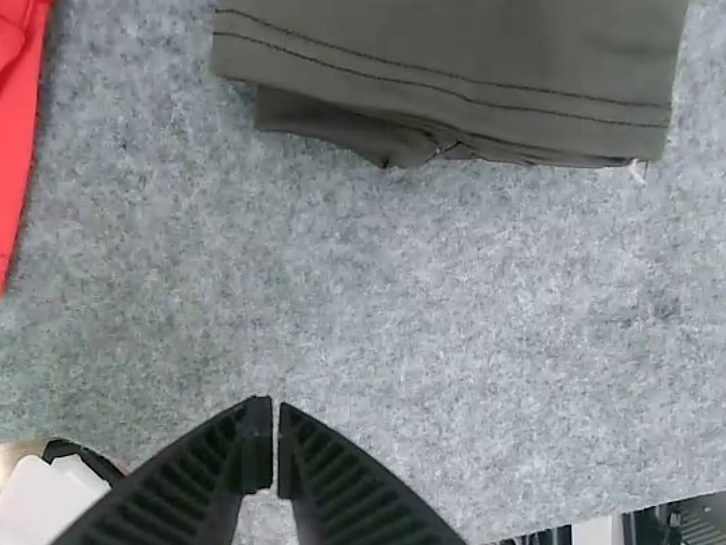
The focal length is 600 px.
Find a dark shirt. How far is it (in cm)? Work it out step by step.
Pixel: (452, 62)
Opposite edges: (242, 81), (672, 81)
Size in pixels = 672 - 242 = 430 px
True size ≈ 14.2 cm
Depth = focal length × true size / size in pixels = 600 × 14.2 / 430 = 19.8 cm
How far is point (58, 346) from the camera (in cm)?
23.1
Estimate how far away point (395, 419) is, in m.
0.264
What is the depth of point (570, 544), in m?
1.154
